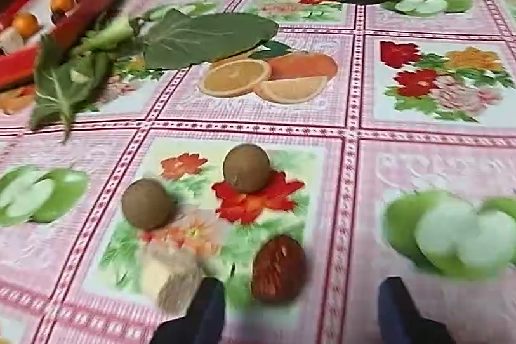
<question>To protect a centred gripper from the pale beige chunk, on which side should a bumper pad go, left or right?</question>
<answer>Left.</answer>
<question>If the camera swivels sideways, in which direction, right or left, is the pale beige chunk lost before it is ever centred?</question>
<answer>Right.</answer>
